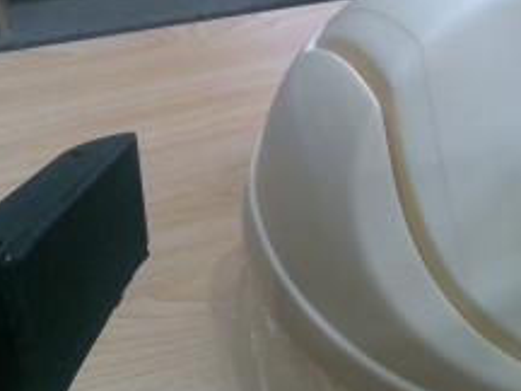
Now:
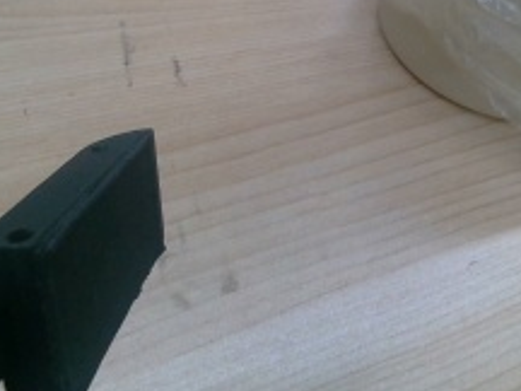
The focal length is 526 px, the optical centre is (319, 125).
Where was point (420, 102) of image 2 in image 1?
out of view
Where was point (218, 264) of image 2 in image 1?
out of view
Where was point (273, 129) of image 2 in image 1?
out of view
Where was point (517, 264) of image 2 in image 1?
out of view
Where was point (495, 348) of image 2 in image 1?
out of view
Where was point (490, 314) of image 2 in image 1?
out of view
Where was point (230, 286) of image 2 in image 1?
out of view
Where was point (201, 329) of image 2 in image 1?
out of view
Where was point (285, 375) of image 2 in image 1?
out of view
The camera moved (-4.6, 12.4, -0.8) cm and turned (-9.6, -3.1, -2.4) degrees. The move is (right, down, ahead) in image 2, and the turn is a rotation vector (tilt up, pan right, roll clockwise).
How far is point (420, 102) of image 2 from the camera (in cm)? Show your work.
Same point in image 1: out of view, so can't triangulate
Depth by eye: about 23.3 cm
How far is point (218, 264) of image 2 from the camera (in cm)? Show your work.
Same point in image 1: out of view, so can't triangulate
Depth by eye: about 18.2 cm
